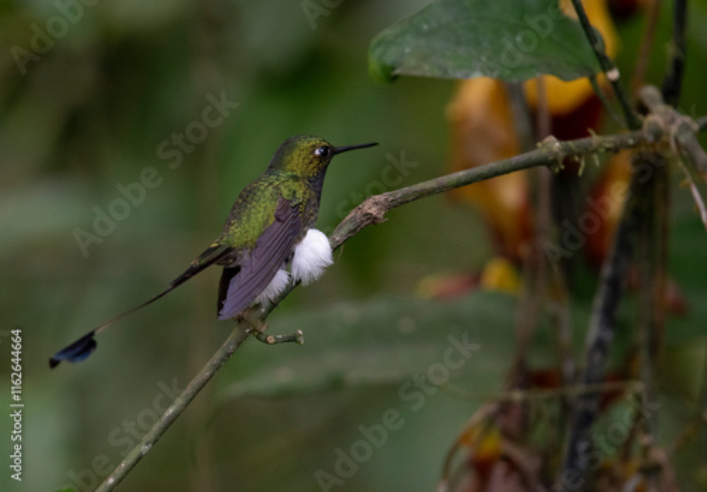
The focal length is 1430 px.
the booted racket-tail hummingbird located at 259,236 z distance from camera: 429 mm
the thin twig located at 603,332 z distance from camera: 520 mm
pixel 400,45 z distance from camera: 454 mm
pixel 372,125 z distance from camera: 674 mm
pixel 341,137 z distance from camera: 663 mm
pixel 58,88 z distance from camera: 756 mm
